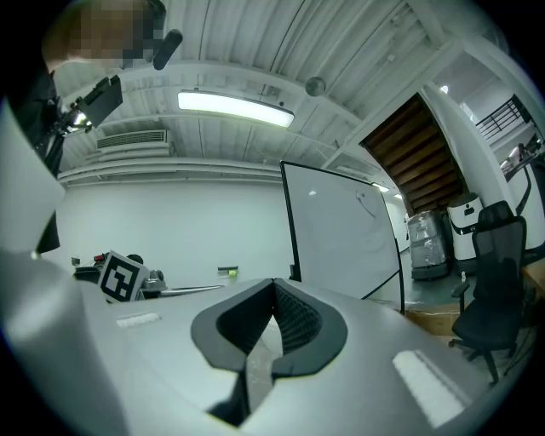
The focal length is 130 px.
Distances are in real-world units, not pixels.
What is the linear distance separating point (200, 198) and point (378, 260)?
2.389 metres

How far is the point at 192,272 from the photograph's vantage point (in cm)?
158.0

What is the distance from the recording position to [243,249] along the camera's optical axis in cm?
193.0

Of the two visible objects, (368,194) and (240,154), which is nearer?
(368,194)

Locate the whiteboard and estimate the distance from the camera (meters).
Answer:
[340, 230], 0.717 meters

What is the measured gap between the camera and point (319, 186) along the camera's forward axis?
766 millimetres

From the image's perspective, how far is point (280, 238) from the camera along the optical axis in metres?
2.193

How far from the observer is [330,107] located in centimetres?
116.7

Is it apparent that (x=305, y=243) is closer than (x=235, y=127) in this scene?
Yes

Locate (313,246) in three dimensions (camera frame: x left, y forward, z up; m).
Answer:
(-0.202, 0.618, -0.153)

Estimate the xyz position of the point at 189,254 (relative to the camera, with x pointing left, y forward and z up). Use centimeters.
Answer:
(122.6, 164.7, -55.9)

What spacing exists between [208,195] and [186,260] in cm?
107.6

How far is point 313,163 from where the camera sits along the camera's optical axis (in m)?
2.473

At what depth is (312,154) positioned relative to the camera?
7.232 ft

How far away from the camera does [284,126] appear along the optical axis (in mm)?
1270

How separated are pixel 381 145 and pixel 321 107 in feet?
3.901

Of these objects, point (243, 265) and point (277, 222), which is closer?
point (243, 265)

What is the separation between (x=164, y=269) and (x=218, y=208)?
1.249 m
